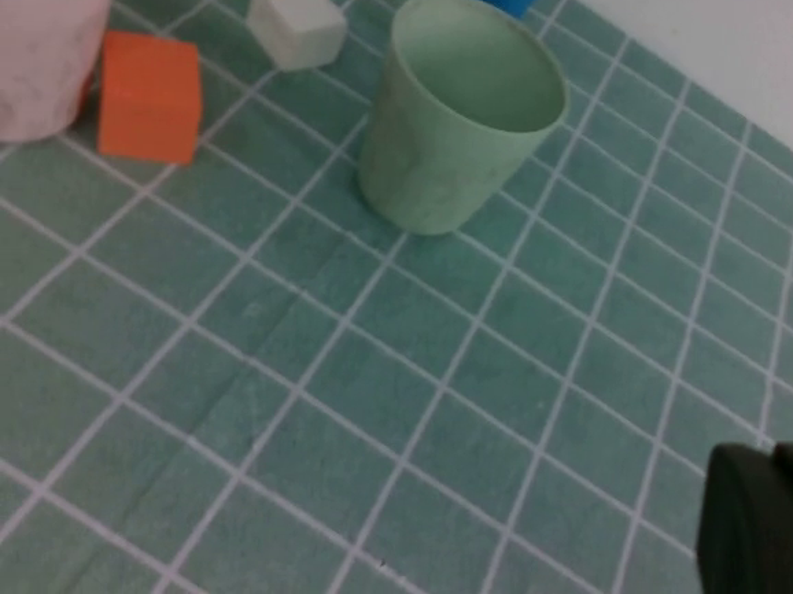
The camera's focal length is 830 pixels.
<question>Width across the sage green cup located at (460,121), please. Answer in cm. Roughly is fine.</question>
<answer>approx. 10 cm</answer>
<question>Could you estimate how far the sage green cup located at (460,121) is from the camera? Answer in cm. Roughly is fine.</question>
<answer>approx. 32 cm</answer>
